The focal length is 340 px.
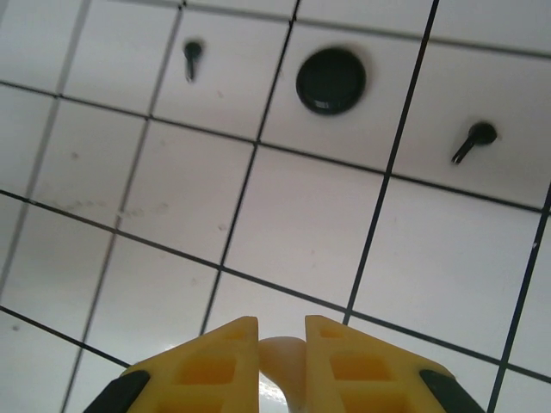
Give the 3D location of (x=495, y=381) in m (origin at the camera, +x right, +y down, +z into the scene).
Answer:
(0.139, 0.108, 0.213)

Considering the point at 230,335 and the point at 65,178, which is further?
the point at 65,178

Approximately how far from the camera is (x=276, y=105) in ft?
0.86

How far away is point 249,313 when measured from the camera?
0.25 metres

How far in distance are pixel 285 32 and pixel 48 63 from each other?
0.23 metres

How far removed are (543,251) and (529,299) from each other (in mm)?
32

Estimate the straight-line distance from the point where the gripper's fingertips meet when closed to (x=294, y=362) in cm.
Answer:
0.8

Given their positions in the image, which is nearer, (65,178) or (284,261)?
(284,261)

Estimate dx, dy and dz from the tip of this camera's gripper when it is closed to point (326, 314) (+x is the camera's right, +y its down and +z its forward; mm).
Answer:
(34, 39, 147)

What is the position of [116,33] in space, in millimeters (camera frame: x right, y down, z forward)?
(-142, -158, 301)

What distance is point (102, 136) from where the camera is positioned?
29.6 centimetres

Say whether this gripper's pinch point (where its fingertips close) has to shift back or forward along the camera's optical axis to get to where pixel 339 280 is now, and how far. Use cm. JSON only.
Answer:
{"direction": "forward", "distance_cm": 14.7}

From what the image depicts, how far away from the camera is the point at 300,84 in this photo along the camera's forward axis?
243 mm

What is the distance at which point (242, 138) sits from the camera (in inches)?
10.46

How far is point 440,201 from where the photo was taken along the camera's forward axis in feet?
0.75

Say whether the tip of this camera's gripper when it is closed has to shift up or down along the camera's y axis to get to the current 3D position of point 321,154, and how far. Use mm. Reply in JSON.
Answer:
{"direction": "up", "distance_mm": 75}

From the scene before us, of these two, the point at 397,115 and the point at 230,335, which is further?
the point at 397,115

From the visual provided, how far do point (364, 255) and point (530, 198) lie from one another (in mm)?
111

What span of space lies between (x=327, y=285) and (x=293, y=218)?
0.05 metres

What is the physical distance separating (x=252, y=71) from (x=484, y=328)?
0.24 m

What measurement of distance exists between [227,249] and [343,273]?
8.8 cm

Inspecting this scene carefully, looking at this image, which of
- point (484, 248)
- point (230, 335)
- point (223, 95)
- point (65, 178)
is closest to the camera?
point (230, 335)

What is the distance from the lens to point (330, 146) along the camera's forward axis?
0.25 meters

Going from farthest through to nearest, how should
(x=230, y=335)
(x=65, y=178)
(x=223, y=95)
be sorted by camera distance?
(x=65, y=178), (x=223, y=95), (x=230, y=335)

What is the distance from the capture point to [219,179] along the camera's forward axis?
0.877ft

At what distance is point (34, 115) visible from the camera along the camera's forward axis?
12.41 inches

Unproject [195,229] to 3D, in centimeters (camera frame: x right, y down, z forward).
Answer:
(-6.3, 1.5, 26.8)
